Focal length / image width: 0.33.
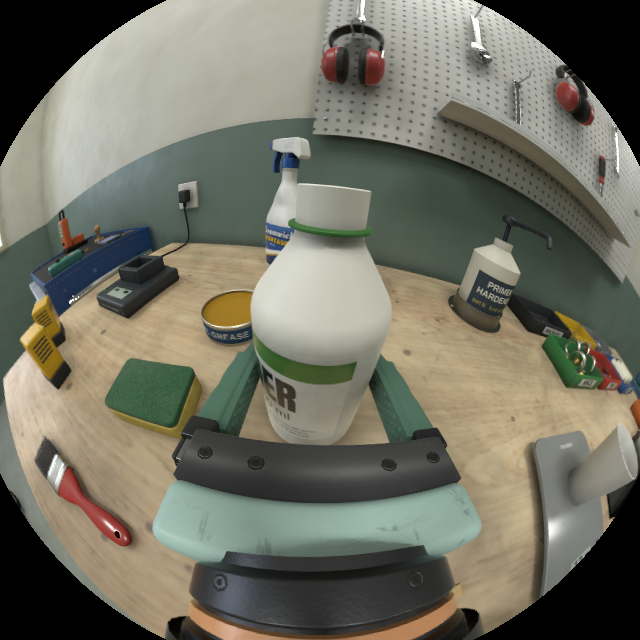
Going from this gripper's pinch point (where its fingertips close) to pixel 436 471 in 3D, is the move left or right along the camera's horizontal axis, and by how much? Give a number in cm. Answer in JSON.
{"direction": "right", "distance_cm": 3.8}

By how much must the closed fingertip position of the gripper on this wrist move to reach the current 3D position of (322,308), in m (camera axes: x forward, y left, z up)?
(-0.090, -0.005, 0.023)

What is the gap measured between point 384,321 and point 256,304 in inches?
2.18

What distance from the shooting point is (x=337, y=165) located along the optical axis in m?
0.40

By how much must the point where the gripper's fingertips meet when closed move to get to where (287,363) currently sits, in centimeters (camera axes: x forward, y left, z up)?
(-8.1, 1.0, 0.1)

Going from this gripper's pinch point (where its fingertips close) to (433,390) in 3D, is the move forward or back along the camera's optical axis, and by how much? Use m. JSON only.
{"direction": "forward", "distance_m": 0.049}

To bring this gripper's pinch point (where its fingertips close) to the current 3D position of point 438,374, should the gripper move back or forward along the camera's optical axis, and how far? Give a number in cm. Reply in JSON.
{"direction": "forward", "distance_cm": 6.9}

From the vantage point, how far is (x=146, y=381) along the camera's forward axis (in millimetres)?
151

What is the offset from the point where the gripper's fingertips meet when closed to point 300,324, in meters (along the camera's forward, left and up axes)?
(-0.090, 0.003, 0.018)

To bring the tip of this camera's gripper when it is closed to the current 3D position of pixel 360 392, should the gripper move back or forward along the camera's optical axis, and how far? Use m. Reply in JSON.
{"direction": "back", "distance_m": 0.055}

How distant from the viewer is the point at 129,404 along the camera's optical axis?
127 millimetres

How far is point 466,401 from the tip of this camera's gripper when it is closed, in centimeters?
19.9

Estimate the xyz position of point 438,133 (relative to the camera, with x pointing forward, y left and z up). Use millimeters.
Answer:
(278, -250, 394)

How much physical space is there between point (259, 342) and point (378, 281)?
59 millimetres

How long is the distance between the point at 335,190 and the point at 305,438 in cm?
14.1

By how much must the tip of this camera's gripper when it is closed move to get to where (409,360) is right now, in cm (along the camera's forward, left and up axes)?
(8.7, -11.8, -3.2)

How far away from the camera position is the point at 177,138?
1.246ft

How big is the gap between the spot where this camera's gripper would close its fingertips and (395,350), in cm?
14.6

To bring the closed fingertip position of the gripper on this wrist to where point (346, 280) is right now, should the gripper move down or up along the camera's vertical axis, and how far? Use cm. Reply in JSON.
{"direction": "up", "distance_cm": 3.4}

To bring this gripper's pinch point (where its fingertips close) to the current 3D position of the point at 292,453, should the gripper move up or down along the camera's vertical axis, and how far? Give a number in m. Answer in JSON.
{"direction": "down", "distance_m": 0.018}
